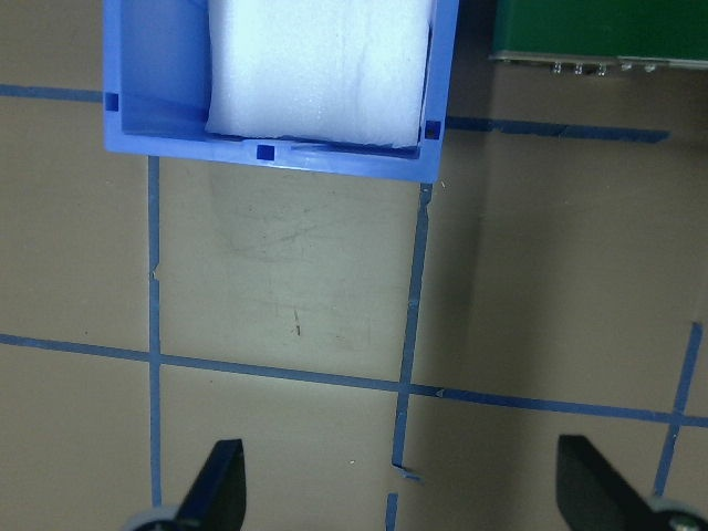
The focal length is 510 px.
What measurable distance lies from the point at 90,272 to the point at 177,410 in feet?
0.510

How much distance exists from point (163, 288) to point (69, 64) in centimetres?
20.6

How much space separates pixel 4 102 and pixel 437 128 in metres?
0.395

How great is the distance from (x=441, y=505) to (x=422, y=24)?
426 mm

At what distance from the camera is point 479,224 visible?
0.428 m

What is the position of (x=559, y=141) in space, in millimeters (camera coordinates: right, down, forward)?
(159, -98, 407)

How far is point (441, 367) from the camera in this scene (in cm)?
46.0

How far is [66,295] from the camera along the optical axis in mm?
482

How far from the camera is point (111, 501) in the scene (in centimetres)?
53.1

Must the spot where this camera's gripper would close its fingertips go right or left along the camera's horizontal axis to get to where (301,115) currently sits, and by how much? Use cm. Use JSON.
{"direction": "left", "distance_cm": 5.7}

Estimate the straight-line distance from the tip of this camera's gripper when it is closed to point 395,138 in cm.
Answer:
28.3

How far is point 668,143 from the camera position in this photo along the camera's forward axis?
399 millimetres

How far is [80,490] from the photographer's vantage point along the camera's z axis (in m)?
0.532

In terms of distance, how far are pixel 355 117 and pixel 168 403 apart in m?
0.324

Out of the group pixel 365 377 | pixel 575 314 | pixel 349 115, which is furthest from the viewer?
pixel 365 377

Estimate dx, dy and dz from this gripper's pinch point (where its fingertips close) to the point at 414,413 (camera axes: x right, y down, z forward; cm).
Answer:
(3.9, 7.9, 31.2)

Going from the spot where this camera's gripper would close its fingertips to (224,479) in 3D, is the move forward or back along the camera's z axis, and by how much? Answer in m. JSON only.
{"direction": "back", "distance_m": 0.036}

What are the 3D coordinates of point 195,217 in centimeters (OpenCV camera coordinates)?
(-14.5, -4.2, 45.2)

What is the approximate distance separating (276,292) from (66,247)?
0.654 ft

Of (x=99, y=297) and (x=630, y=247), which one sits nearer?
(x=630, y=247)

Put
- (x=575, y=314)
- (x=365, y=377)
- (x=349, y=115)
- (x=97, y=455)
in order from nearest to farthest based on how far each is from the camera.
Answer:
1. (x=349, y=115)
2. (x=575, y=314)
3. (x=365, y=377)
4. (x=97, y=455)

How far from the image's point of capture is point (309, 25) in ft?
1.270

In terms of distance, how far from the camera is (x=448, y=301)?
1.463 feet

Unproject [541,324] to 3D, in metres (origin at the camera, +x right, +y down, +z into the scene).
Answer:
(0.158, 0.052, 0.442)

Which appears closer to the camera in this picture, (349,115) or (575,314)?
(349,115)

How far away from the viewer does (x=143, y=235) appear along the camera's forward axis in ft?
1.512

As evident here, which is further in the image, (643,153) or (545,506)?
(545,506)
